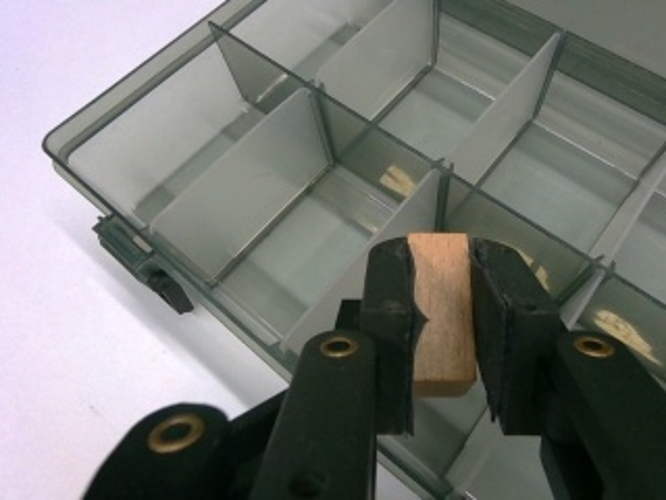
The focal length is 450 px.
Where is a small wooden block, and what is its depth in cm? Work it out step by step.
Pixel: (444, 313)
Edges: (438, 234), (447, 397)
Size in pixels = √((447 − 438)² + (397 − 234)²) = 163 px
Actual size ≈ 3.4 cm
Distance from the camera = focal length × actual size / size in pixels = 450 × 3.4 / 163 = 9.4 cm
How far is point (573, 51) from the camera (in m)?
0.14
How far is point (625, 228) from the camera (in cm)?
11.4
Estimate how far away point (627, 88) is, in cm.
14.2
